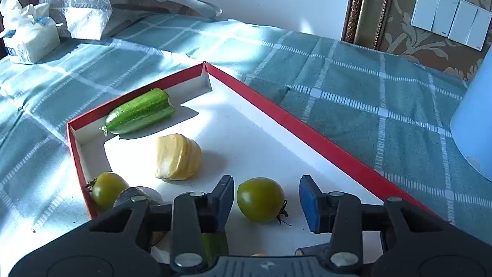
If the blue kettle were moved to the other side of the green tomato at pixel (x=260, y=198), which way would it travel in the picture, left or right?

left

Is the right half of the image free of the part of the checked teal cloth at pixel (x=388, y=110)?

no

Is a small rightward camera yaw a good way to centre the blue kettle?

yes

